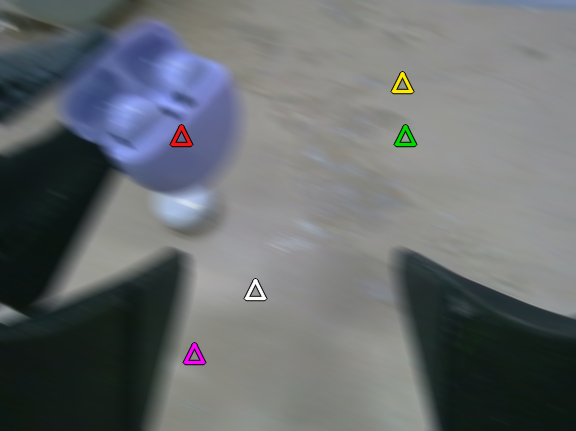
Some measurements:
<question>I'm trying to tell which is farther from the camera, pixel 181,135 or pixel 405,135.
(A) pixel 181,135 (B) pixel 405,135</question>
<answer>B</answer>
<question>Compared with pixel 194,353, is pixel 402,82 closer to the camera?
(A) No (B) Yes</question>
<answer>A</answer>
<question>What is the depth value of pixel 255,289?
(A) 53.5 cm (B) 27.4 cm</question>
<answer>B</answer>
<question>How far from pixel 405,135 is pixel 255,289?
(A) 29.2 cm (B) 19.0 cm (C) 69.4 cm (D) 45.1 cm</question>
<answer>B</answer>
